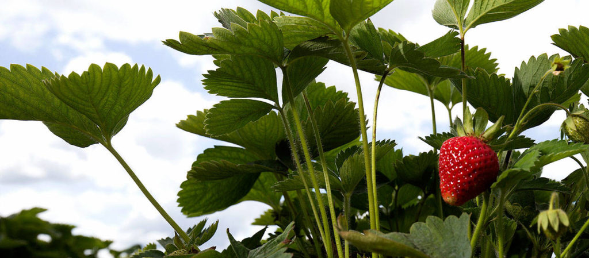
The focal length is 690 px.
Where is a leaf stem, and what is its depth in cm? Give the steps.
Pixel: (364, 135)
Endpoints: (346, 38), (374, 255)
Span in the image = sqrt((374 - 346)^2 + (255 - 38)^2) = 219 px
Real span ≈ 10.3 cm
Distance = focal length * real span / span in the image = 690 * 10.3 / 219 = 32.5 cm
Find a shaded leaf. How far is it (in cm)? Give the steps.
Pixel: (243, 78)
Endpoints: (204, 77), (275, 79)
Span in the image = sqrt((275 - 204)^2 + (79 - 77)^2) = 71 px
Real span ≈ 3.8 cm
Distance = focal length * real span / span in the image = 690 * 3.8 / 71 = 36.9 cm
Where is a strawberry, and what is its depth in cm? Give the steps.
Pixel: (468, 160)
Endpoints: (455, 205), (484, 110)
Span in the image = sqrt((484 - 455)^2 + (205 - 110)^2) = 99 px
Real span ≈ 4.4 cm
Distance = focal length * real span / span in the image = 690 * 4.4 / 99 = 30.7 cm
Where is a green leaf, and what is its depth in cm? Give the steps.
Pixel: (235, 41)
Endpoints: (164, 43), (282, 39)
Span in the image = sqrt((282 - 164)^2 + (43 - 39)^2) = 118 px
Real span ≈ 5.5 cm
Distance = focal length * real span / span in the image = 690 * 5.5 / 118 = 32.2 cm
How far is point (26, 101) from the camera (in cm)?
37.9
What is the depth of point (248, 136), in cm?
45.5
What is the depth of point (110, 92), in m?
0.37
